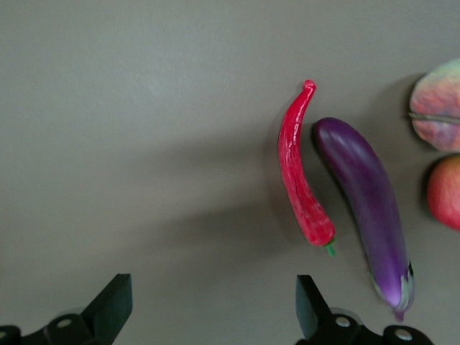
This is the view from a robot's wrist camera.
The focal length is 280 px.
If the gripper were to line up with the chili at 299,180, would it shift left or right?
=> Right
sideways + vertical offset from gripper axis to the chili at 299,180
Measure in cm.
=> 7.3 centimetres right and 4.9 centimetres up
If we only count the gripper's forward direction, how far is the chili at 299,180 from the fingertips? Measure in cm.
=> 10.2 centimetres
